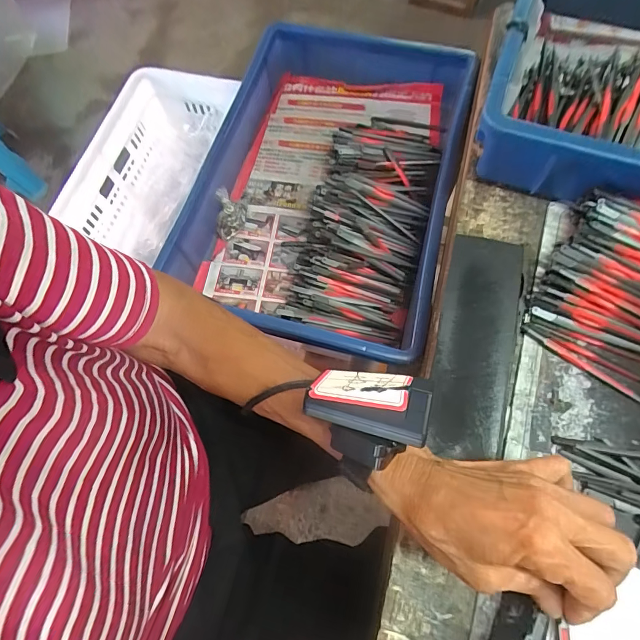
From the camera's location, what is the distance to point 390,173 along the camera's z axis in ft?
1.540

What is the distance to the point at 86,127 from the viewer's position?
1.210 metres

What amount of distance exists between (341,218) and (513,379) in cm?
23.4

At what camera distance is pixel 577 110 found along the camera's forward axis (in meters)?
0.342

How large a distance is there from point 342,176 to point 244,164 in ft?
0.437

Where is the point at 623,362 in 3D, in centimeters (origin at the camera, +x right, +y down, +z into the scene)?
(24.2, 3.3, 31.6)

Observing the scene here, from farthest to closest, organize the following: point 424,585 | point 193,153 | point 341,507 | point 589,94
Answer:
1. point 341,507
2. point 193,153
3. point 589,94
4. point 424,585

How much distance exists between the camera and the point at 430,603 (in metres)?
0.266

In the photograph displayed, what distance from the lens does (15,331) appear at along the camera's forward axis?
0.707ft

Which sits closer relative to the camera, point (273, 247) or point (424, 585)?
point (424, 585)

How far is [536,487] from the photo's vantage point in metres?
0.213

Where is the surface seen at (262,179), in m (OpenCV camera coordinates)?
(-0.075, -0.183, 0.517)

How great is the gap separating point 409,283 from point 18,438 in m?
0.363

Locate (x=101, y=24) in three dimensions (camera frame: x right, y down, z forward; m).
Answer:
(-0.678, -0.914, 1.229)

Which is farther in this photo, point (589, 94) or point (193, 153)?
point (193, 153)

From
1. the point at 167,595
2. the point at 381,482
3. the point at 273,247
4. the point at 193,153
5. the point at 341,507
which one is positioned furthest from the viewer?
the point at 341,507

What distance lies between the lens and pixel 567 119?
345 millimetres

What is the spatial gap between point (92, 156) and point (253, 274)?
0.989ft

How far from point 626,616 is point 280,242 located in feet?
1.421

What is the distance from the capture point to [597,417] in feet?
0.997

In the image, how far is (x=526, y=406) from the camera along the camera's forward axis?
307mm

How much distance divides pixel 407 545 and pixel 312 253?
29.3cm

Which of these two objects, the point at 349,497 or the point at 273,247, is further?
the point at 349,497
